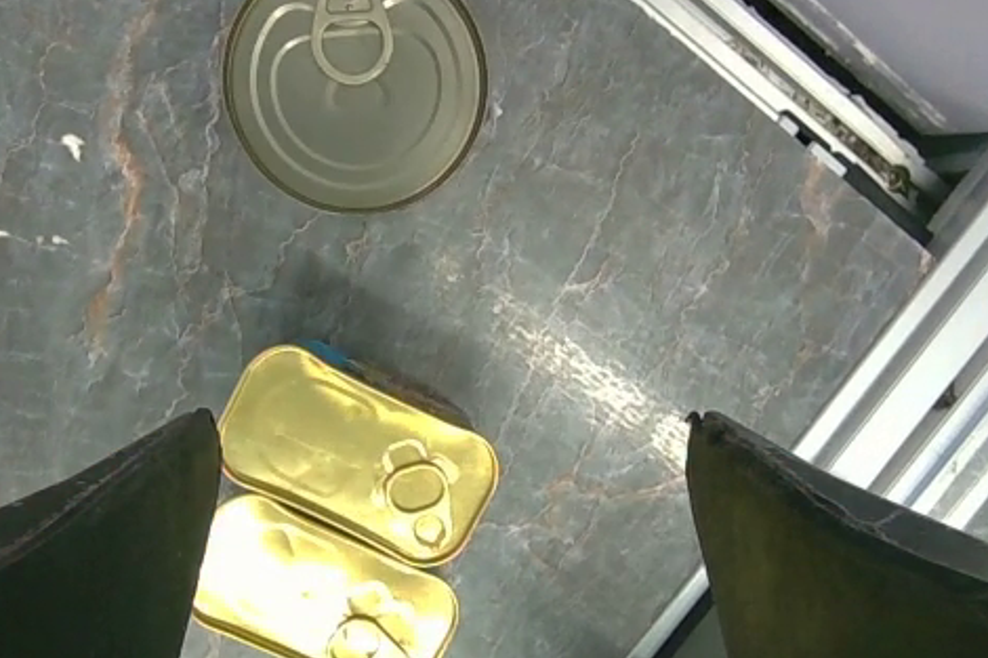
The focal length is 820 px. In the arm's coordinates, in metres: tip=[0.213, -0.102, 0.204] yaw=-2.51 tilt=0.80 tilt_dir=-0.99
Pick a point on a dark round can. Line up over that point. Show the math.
Dark round can: at (354, 76)
Spot straight below the gripper: (428, 345)
Error right in the image ≈ -0.022 m
Error up in the image ≈ 0.085 m
Image right, in the arm's axes = (cos(yaw), sin(yaw)) = (cos(-2.51), sin(-2.51)) = (-0.807, -0.590)
Image up, in the arm's axes = (-sin(yaw), cos(yaw)) = (0.590, -0.807)
Move = error right × image right + error up × image up = -0.022 × (-0.807, -0.590) + 0.085 × (0.590, -0.807) = (0.068, -0.056) m
Target = tip + move = (0.213, -0.102) + (0.068, -0.056) = (0.281, -0.158) m
Length of the move = √(0.068² + (-0.056)²) = 0.088 m
Lined up already (within 0.02 m)? 0.088 ≥ 0.02, so no
